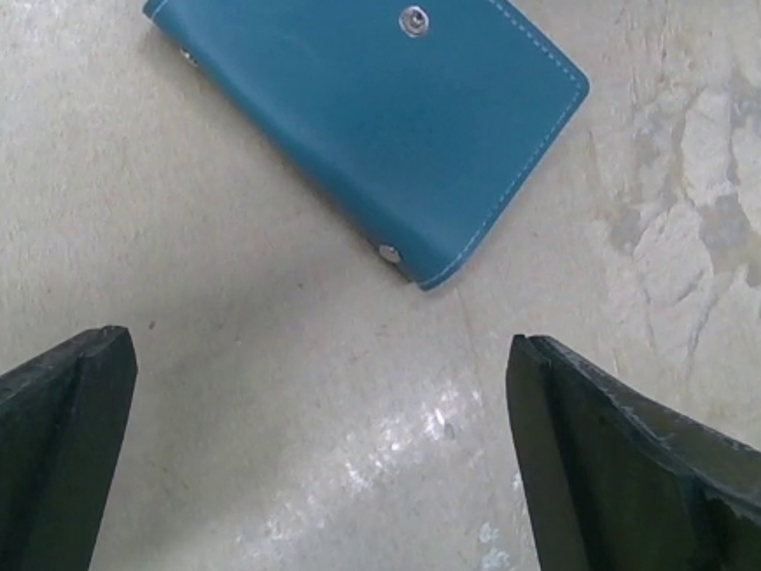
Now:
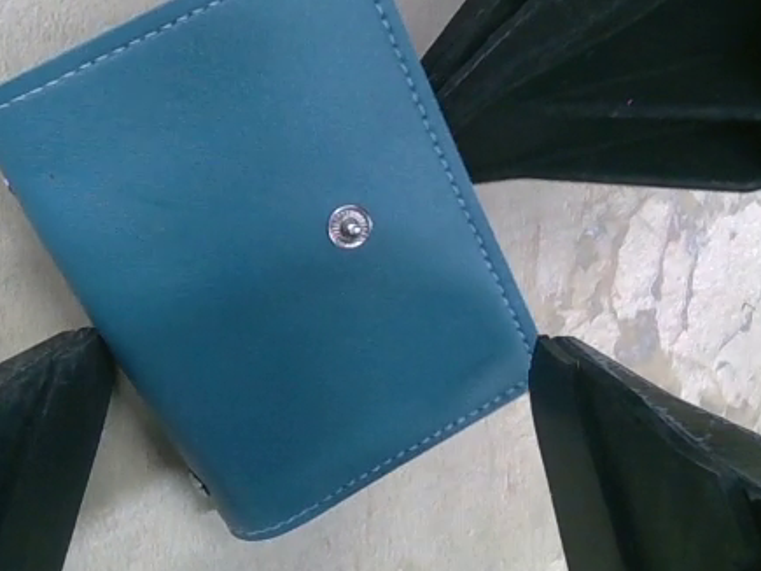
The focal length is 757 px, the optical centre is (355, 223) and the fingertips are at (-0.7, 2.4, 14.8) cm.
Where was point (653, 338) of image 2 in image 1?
[741, 221]
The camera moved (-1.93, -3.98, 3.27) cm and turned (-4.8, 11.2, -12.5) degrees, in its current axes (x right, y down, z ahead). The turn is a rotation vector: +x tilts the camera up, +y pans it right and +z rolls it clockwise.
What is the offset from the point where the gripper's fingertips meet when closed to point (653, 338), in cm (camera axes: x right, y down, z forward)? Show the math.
Same point in image 1: (741, 221)
Lens distortion: small
Corrected for the turn = (741, 221) rotated by (4.8, -11.2, 12.5) degrees = (569, 222)
Shift in y = 222 − 338 = -116 px
Pixels from centre = 222 − 223 = -1 px
Depth = (focal length × move down − pixels from centre × move ahead) / shift = (757 × (-3.98) − (-1) × 3.27) / (-116) = (-3012.86 − (-3.27)) / (-116) = -3009.59 / (-116) = 25.9 cm
Right of the camera = (x − centre x) × depth / focal length = (653 − 355) × 25.9 / 757 = 10.2 cm
Down from the camera = (y − centre y) × depth / focal length = (338 − 223) × 25.9 / 757 = 3.9 cm
From the fingertips = (right, down, depth) − fingertips = (10.2, 3.9, 25.9) − (-0.7, 2.4, 14.8) = (10.9, 1.5, 11.1) cm
Between the fingers? no
